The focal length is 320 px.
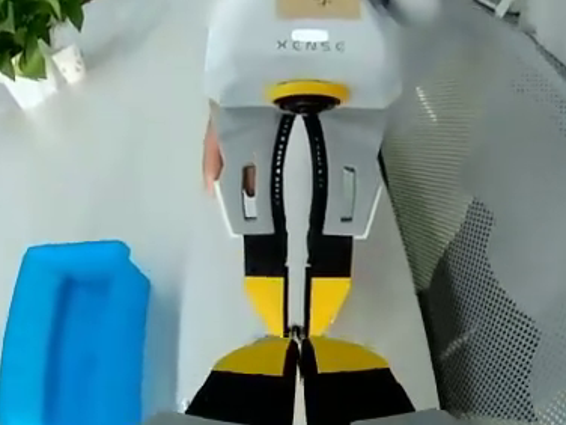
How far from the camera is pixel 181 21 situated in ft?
2.04

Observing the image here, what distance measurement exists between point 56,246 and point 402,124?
1.125 feet

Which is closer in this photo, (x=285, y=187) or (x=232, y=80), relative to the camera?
(x=232, y=80)

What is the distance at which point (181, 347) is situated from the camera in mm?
215

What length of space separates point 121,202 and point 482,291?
1.121ft

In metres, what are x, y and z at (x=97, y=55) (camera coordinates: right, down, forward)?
(-0.450, -0.365, 0.597)

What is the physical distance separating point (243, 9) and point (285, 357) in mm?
109

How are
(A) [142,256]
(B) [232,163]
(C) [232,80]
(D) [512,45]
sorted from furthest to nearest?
(A) [142,256] → (D) [512,45] → (B) [232,163] → (C) [232,80]

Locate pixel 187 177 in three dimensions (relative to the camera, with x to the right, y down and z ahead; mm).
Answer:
(-98, -35, 315)

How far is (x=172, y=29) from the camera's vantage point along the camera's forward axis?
0.60 metres

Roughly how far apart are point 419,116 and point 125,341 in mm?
316

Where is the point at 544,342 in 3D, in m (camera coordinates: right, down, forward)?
(0.175, 0.092, 0.148)

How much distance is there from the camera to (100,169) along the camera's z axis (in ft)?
1.12

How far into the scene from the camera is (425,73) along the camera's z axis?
0.27 meters

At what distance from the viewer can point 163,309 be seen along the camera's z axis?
0.767 feet

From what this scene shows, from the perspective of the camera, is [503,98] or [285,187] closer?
[503,98]

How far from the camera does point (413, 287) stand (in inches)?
8.68

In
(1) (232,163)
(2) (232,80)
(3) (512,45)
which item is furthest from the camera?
(3) (512,45)

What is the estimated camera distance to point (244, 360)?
92 mm

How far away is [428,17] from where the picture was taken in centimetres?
8.9

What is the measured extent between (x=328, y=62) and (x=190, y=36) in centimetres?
59.3

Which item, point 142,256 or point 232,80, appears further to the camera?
point 142,256

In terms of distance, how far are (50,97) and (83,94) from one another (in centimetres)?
12.8
